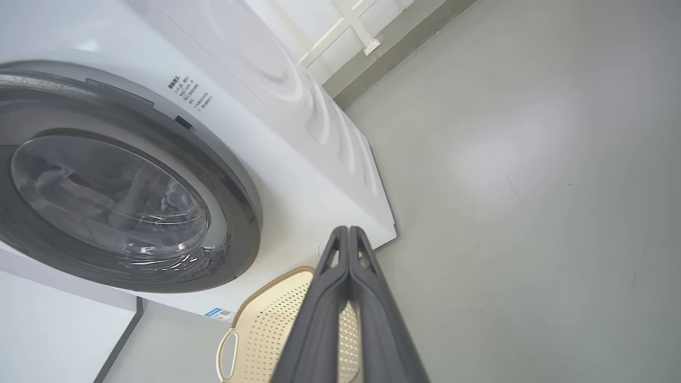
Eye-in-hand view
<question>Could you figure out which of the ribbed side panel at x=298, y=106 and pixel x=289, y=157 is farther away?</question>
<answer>ribbed side panel at x=298, y=106</answer>
